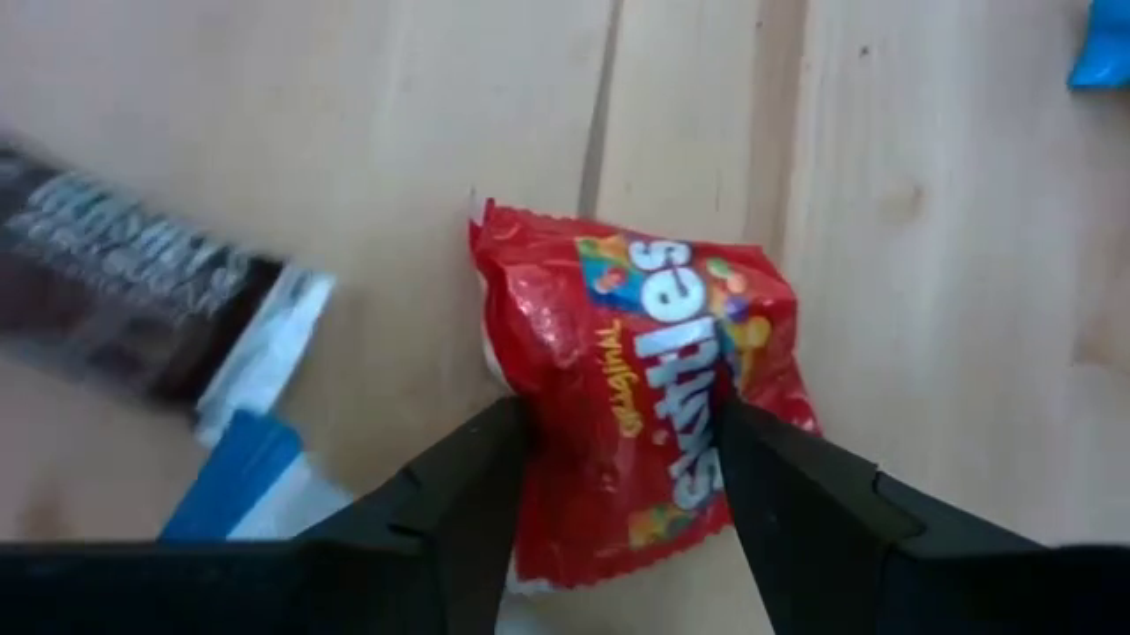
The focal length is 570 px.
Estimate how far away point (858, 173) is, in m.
0.12
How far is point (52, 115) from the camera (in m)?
0.08
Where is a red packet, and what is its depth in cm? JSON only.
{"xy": [641, 323], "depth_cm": 9.1}
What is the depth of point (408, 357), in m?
0.10
